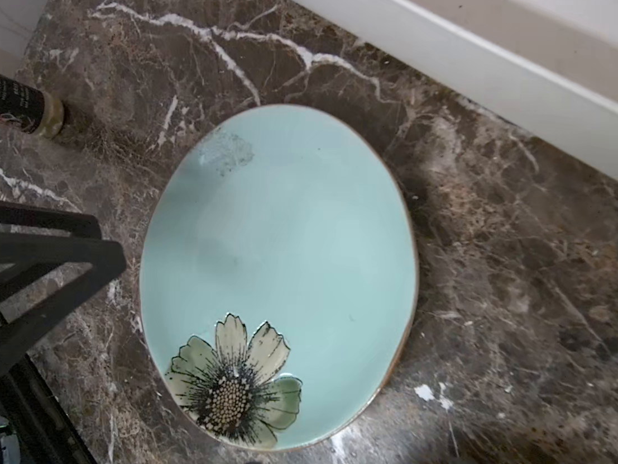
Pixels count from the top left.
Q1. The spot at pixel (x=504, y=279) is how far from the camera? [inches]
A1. roughly 7.4in

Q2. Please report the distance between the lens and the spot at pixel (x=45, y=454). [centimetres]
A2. roughly 33.8cm

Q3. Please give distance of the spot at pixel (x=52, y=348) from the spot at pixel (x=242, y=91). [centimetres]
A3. roughly 26.9cm

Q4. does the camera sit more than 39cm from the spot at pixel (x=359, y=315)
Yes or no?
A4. no

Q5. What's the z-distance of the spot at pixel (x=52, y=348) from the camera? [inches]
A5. roughly 14.1in

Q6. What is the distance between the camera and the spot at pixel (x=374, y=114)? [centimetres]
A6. roughly 24.2cm

